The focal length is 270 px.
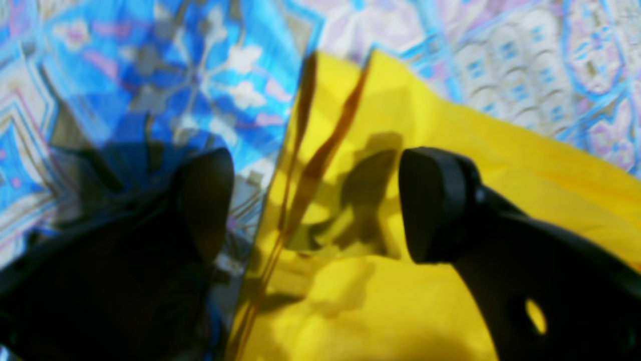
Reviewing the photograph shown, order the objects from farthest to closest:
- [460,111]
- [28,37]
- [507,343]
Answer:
[460,111]
[28,37]
[507,343]

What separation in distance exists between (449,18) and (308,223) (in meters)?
0.143

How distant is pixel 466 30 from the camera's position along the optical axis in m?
0.161

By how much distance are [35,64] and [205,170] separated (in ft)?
0.305

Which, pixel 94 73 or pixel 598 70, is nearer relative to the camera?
pixel 94 73

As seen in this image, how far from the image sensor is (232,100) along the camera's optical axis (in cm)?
12.7

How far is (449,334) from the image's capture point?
177 mm

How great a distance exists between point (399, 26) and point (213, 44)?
0.098m

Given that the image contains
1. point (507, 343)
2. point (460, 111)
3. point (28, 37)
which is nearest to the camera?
point (507, 343)

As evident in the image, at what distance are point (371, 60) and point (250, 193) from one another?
91 mm

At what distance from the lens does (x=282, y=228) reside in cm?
13.7

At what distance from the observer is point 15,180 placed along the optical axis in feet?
0.354

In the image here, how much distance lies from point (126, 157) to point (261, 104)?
63 millimetres

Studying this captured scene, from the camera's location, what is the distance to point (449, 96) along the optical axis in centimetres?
16.3

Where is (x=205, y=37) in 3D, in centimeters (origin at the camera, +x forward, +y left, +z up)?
(12.2, 5.5, 6.5)

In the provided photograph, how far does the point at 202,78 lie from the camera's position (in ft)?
0.404

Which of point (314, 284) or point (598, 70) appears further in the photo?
point (598, 70)

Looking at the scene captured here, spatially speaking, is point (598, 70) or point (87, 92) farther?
point (598, 70)

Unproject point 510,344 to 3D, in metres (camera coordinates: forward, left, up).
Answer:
(0.067, -0.046, -0.040)

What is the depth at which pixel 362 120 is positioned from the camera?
0.129 metres

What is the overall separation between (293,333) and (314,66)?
0.141 metres

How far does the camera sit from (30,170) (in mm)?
109

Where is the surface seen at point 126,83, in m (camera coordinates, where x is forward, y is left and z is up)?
(0.115, 0.085, 0.042)
